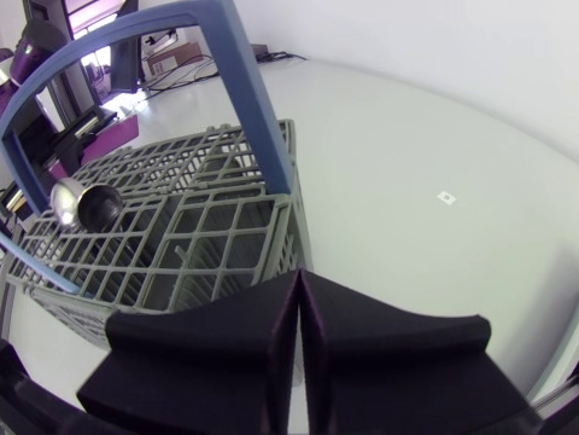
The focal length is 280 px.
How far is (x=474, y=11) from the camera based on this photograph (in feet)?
0.931

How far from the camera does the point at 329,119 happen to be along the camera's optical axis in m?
0.434

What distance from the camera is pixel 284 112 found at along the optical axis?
0.483 metres

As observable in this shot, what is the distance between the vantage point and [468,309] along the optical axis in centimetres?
17.4

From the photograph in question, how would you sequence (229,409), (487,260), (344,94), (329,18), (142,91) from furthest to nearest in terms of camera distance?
(142,91)
(329,18)
(344,94)
(487,260)
(229,409)

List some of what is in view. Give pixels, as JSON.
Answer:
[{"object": "spoon", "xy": [79, 204]}]

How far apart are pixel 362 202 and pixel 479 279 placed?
0.144 m

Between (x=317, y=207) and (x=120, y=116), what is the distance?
2.875 ft

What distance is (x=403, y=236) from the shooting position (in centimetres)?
23.9

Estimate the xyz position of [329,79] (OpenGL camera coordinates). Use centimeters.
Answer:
(9.5, 33.1, -59.5)

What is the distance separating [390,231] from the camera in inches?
9.73

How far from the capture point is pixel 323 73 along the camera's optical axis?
638mm

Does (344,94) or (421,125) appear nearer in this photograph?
(421,125)

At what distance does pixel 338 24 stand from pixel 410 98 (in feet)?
1.087

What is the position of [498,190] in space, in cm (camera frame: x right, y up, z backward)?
(24.3, 2.9, -25.0)

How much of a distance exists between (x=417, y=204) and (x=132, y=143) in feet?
2.002

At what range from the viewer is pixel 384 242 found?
24.0cm

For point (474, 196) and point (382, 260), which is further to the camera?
point (474, 196)
